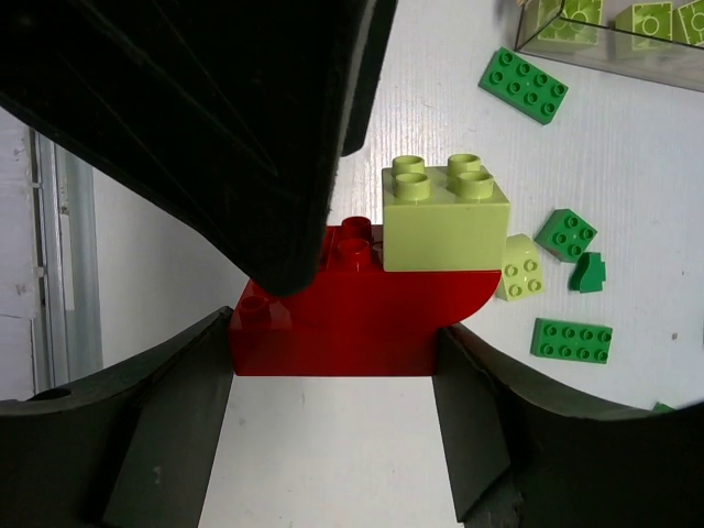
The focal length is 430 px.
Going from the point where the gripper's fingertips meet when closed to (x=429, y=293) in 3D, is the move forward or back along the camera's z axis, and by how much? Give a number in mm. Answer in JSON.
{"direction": "back", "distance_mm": 30}

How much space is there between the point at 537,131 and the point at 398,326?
291 mm

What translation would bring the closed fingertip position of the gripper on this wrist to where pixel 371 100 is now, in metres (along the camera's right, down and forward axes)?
(0.013, -0.080, 0.011)

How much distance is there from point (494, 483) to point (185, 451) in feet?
0.226

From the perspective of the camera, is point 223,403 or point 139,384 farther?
point 223,403

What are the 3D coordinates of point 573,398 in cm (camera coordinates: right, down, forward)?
(3.9, 2.3, 7.6)

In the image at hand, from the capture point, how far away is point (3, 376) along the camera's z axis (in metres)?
0.324

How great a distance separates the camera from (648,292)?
369 mm

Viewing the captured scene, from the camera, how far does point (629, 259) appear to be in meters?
0.364

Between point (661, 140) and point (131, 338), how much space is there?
0.462m

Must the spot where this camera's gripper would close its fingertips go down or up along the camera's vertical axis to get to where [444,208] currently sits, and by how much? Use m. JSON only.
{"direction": "up", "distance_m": 0.032}

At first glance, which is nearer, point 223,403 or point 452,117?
point 223,403

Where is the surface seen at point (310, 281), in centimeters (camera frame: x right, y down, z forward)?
(-1.0, 0.3, 10.7)

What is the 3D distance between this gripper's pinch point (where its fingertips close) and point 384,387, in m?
0.224

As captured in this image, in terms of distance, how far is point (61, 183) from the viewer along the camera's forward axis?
0.323m

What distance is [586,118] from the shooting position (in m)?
0.350

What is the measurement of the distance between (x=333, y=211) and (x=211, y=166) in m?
0.257

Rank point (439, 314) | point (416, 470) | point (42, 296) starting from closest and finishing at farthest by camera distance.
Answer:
point (439, 314), point (42, 296), point (416, 470)

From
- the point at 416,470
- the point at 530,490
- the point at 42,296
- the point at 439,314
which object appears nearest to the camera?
the point at 530,490

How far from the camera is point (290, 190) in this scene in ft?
0.284

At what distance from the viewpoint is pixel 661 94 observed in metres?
0.354

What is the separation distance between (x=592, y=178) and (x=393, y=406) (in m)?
0.251

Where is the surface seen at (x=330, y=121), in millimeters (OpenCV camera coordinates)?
(-4, -26, 75)

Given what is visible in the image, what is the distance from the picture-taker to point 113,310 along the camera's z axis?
0.332 metres

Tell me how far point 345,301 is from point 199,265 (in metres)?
0.242

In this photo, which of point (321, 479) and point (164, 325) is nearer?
point (164, 325)

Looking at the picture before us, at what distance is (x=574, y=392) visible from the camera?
0.080 metres
